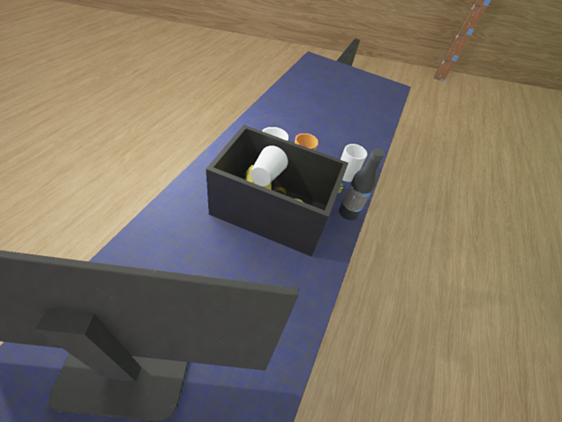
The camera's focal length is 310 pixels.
Which is nearer to us in this shot, the cup at [269, 165] or the monitor at [137, 324]?

That would be the monitor.

Seen from the camera, which is farther off, the bottle at [361, 186] or the mug at [353, 162]?

The mug is the more distant one.

how far away is the monitor at [137, 324] from the cup at [269, 165]

That's roughly 471 mm.

Please determine whether the surface at [95, 375] is closer to the camera than the surface at [213, 185].

yes

The surface at [171, 379] is how far from the camera?

569 mm from the camera.

The surface at [407, 291] or the surface at [492, 152], which one's closer?

The surface at [407, 291] is closest.

Depth reading at the surface at [51, 69]?

Somewhere near 2235 mm.

